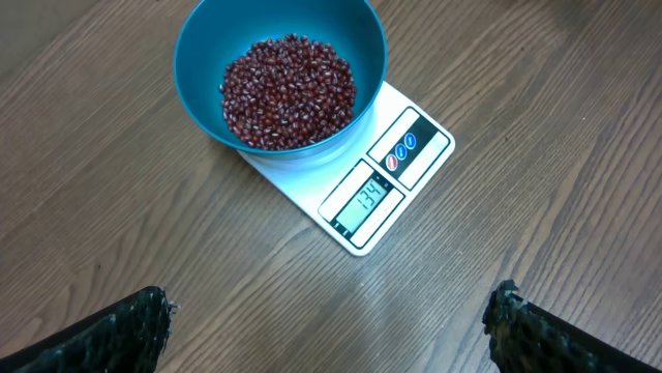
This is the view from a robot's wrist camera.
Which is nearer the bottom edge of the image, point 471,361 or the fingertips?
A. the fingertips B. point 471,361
B

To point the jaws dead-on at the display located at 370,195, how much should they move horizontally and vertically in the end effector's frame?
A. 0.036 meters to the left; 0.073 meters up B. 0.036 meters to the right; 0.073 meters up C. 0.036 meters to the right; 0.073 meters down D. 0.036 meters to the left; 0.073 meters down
C

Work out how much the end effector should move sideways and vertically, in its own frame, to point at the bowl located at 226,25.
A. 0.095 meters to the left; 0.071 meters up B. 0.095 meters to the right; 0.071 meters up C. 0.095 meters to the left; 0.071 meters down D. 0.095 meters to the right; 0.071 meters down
A

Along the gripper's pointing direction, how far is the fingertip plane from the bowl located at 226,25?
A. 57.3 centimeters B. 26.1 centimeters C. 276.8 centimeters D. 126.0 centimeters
B

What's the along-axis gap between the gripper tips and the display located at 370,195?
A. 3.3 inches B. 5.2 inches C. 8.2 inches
C

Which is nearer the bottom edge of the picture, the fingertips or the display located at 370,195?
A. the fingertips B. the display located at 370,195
A

